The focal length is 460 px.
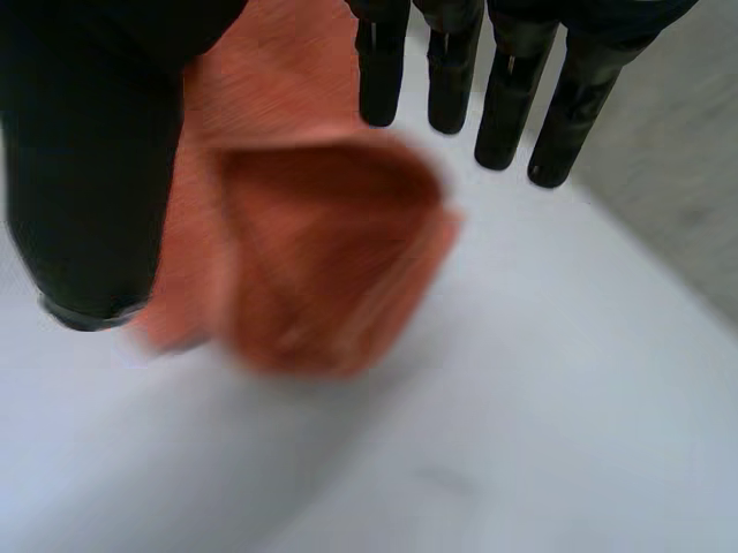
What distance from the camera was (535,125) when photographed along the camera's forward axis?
0.668 metres

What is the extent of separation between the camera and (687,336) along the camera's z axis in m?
0.506

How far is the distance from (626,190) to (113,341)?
0.630 meters

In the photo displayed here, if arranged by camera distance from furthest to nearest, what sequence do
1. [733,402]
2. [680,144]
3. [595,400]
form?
1. [680,144]
2. [733,402]
3. [595,400]

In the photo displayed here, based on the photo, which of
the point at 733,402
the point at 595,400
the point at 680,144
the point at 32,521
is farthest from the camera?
the point at 680,144

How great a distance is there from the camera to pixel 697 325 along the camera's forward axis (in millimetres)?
540

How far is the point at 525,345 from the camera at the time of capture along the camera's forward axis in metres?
0.364

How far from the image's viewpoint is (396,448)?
25.6 cm

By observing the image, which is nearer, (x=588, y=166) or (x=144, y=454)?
(x=144, y=454)

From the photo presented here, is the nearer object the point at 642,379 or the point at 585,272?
the point at 642,379

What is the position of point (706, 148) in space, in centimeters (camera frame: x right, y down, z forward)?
(40.9, -15.0, 53.8)

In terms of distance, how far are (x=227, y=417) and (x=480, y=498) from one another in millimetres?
149

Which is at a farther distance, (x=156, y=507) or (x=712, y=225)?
(x=712, y=225)

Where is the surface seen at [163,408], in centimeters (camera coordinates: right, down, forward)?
(-9.7, 6.5, 21.7)

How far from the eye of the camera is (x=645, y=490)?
1.046 ft

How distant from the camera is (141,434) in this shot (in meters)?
0.206

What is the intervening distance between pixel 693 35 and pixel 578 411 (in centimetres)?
47.4

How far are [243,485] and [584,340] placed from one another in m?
0.321

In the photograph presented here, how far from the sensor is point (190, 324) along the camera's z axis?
247 millimetres

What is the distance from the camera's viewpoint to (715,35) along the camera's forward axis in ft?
1.664

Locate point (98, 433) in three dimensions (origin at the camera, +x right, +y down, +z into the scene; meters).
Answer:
(-0.118, 0.071, 0.199)

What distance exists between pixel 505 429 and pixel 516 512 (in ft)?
0.169

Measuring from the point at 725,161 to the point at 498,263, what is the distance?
340mm
